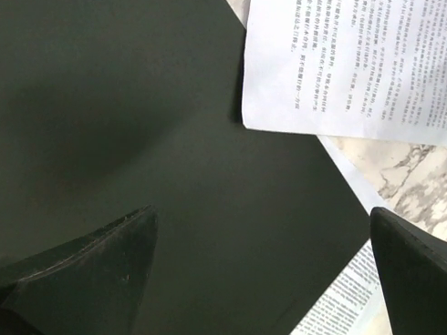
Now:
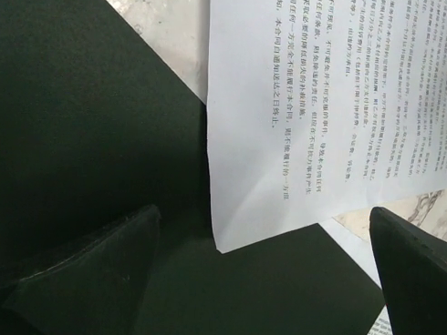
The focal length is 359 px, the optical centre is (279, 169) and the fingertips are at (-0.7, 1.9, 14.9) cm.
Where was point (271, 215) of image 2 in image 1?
[284, 117]
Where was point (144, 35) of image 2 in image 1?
out of view
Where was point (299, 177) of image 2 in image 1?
[308, 95]
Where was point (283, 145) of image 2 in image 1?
[298, 66]
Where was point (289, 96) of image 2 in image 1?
[306, 31]
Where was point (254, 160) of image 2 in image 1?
[275, 71]
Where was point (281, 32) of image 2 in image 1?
out of view
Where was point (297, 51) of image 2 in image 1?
out of view
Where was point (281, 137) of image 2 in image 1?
[297, 60]
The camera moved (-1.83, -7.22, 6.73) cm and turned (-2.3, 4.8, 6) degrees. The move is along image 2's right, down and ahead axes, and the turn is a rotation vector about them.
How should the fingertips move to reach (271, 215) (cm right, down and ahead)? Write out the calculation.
Same point in image 1: (284, 117)
Lens distortion: small
Corrected for the turn = (284, 117) rotated by (2.3, -4.8, -6) degrees = (248, 103)
Shift in y = 103 - 215 = -112 px
Pixels from centre = 103 - 169 = -66 px
Depth = (focal length * move down - pixels from centre * move ahead) / shift = (359 * (-7.22) - (-66) * 6.73) / (-112) = (-2591.98 - (-444.18)) / (-112) = -2147.8 / (-112) = 19.2 cm
Right of the camera = (x - centre x) * depth / focal length = (271 - 279) * 19.2 / 359 = -0.4 cm
Down from the camera = (y - centre y) * depth / focal length = (215 - 169) * 19.2 / 359 = 2.5 cm
From the fingertips = (right, down, depth) - fingertips = (-0.4, 2.5, 19.2) - (-0.7, 1.9, 14.9) = (0.3, 0.6, 4.3) cm
Would the fingertips close on that exact spot? no
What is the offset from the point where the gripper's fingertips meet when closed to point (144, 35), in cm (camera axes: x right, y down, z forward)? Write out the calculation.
Same point in image 1: out of view, so can't triangulate
Depth by eye ≈ 13.7 cm
Right of the camera = (x - centre x) * depth / focal length = (144 - 279) * 13.7 / 359 = -5.2 cm
Down from the camera = (y - centre y) * depth / focal length = (35 - 169) * 13.7 / 359 = -5.1 cm
From the fingertips = (right, down, depth) - fingertips = (-5.2, -5.1, 13.7) - (-0.7, 1.9, 14.9) = (-4.5, -7.0, -1.2) cm
Would the fingertips close on that exact spot? no
